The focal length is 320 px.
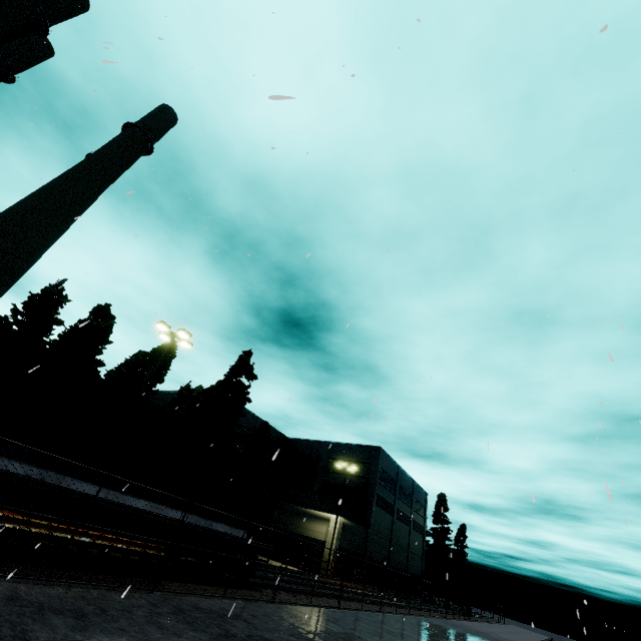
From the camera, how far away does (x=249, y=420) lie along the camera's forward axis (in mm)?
45938

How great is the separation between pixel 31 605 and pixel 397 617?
19.1m

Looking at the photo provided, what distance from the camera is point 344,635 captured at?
31.3ft

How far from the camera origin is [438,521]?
71.1m

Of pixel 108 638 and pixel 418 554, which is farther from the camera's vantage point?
pixel 418 554

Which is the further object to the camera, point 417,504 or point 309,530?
point 417,504

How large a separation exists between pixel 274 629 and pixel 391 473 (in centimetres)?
4284

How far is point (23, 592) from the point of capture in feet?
17.9

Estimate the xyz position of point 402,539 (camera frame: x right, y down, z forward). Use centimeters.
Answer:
(1204, 3228, 4728)

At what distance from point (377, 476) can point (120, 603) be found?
1580 inches

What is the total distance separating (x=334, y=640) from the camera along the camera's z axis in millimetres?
8609

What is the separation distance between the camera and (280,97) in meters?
1.55

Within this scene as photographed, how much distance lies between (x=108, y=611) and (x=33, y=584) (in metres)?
2.15

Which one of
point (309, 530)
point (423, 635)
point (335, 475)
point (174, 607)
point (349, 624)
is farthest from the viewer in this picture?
point (335, 475)

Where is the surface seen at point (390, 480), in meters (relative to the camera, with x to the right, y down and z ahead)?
(10.05, 23.07, 46.28)

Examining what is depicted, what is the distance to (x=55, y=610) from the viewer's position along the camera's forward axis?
16.9ft

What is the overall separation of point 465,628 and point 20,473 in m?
29.9

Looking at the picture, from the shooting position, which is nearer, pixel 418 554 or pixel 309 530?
pixel 309 530

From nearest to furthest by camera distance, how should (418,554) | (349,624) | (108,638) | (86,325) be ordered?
(108,638), (349,624), (86,325), (418,554)

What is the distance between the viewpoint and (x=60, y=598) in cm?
569

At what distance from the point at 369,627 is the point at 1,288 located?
106 metres

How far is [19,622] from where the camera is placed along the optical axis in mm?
4410

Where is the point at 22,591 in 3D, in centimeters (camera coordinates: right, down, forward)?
(-510, 463, 548)
